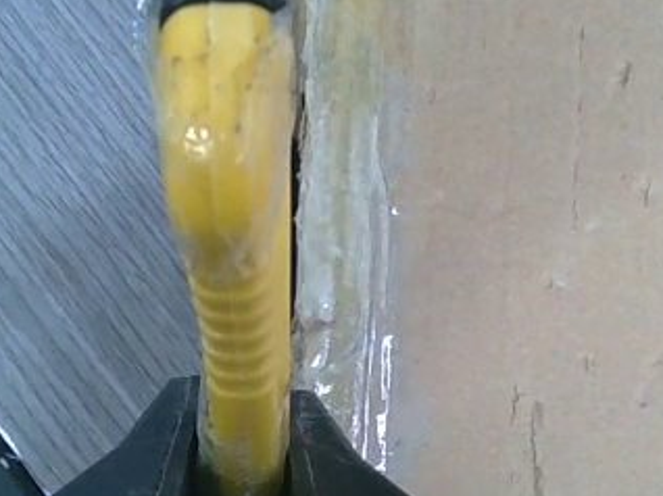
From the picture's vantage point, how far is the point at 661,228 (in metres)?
0.200

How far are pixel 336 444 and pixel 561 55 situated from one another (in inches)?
5.42

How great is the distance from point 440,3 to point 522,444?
117 millimetres

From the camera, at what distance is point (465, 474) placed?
0.693 ft

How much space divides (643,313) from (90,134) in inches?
5.86

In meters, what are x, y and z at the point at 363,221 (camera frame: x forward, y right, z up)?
(0.218, 0.008, 0.007)

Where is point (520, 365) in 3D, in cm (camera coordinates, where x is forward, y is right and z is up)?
(21.5, 4.9, -3.1)

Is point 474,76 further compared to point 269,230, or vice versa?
point 474,76

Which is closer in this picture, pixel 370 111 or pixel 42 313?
pixel 42 313

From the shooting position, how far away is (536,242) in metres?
0.220

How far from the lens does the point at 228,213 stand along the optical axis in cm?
7.0

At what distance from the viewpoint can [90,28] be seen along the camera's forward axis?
0.208 metres

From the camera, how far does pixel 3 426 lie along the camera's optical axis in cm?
18.8

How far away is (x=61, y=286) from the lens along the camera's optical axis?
196 mm

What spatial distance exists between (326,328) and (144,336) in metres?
0.047

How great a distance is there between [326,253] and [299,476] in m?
0.118

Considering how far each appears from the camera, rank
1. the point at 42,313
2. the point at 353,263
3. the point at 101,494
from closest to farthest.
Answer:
the point at 101,494, the point at 42,313, the point at 353,263

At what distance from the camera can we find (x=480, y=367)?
21.4 centimetres

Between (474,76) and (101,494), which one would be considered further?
(474,76)

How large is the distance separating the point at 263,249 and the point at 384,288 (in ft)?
0.469

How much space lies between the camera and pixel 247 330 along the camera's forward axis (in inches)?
3.21

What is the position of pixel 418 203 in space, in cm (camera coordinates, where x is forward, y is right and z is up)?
(21.9, 2.2, 1.1)

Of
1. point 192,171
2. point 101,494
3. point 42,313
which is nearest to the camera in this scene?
point 192,171
